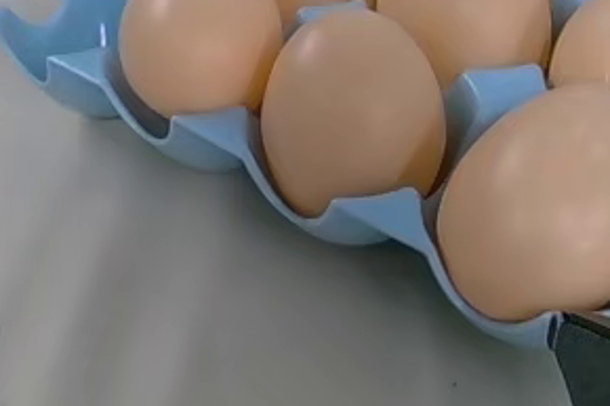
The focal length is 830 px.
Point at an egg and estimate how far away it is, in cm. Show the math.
Pixel: (352, 116)
Edges: (330, 12), (365, 193)
Apparent size = sqrt((365 - 330)^2 + (193 - 12)^2) = 184 px
Physical size: about 4.1 cm
Depth = focal length * physical size / apparent size = 830 * 4.1 / 184 = 18.5 cm
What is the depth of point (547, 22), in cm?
19.6
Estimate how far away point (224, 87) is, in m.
0.189
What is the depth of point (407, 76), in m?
0.172
